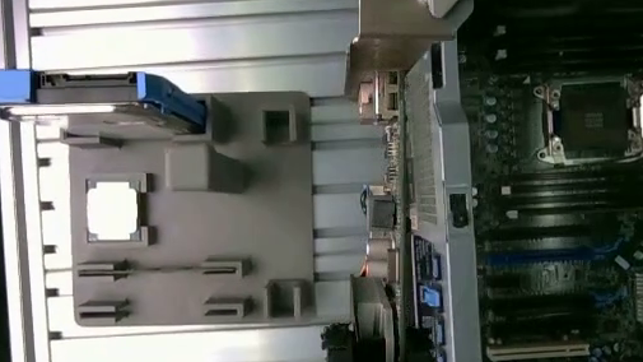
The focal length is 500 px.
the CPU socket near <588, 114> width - 8.4 cm
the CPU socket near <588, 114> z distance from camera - 44.0 cm
